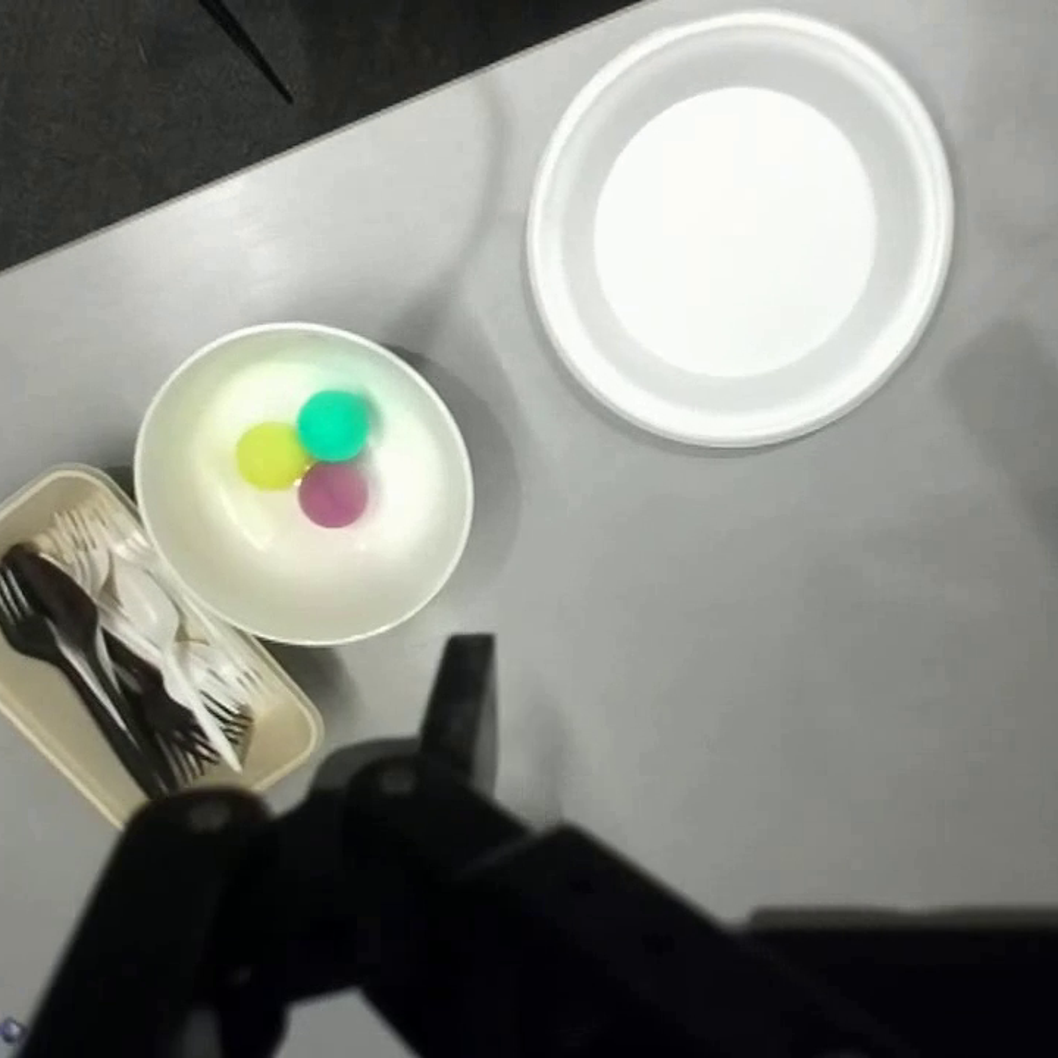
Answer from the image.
Q: width of the teal-green ball located at (334, 428)? (Unit: mm) A rough figure will do.
A: 40
Q: What is the distance between the camera and the white bowl? (Unit: mm) A rough figure will do.
A: 611
Q: Tell me the distance between the white bowl located at (288, 587) and the flat white plate located at (739, 221). (Unit: mm) A rough figure will do.
A: 322
Q: Report the depth value at the small pinkish-magenta ball located at (334, 497). (Unit: mm) A rough figure will do.
A: 594
